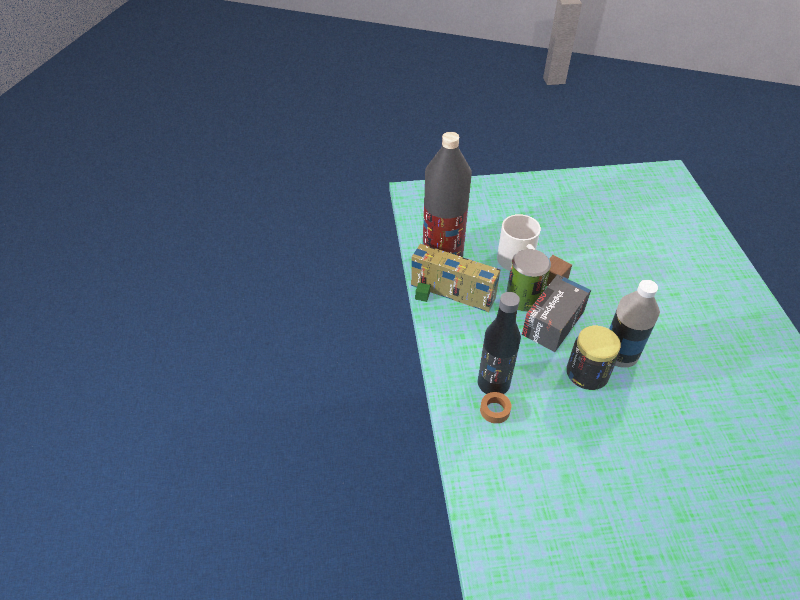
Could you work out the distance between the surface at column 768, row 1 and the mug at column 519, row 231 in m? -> 2.63 metres
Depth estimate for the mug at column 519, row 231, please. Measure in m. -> 1.39 metres
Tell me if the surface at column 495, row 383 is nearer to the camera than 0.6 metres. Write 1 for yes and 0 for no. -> 0
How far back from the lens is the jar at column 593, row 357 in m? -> 1.11 metres
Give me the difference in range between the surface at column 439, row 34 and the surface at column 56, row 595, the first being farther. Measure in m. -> 2.02 metres
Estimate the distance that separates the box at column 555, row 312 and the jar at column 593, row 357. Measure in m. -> 0.13 metres
